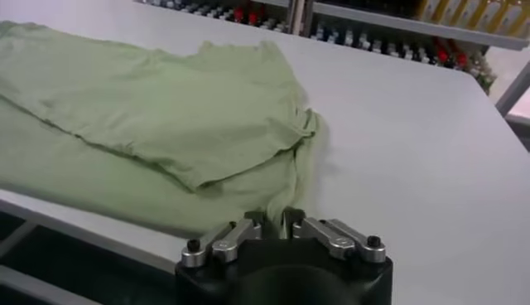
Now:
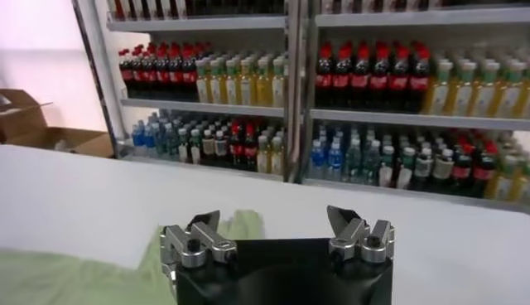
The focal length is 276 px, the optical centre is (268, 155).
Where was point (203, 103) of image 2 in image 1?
out of view
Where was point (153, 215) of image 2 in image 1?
[197, 40]
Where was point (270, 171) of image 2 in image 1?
hidden
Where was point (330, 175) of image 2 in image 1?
hidden
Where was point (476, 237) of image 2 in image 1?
[426, 77]
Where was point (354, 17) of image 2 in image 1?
out of view
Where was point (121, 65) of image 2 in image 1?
out of view
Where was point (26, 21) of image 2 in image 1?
out of view
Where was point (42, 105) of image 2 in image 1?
out of view
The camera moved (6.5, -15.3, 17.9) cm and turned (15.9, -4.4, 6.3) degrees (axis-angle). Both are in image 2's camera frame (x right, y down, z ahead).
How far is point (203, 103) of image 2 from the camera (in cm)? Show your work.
In image 1: out of view, so can't triangulate
Depth by eye: about 128.1 cm
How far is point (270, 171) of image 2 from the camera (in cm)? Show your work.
In image 1: hidden, so can't triangulate
Depth by eye: about 132.4 cm
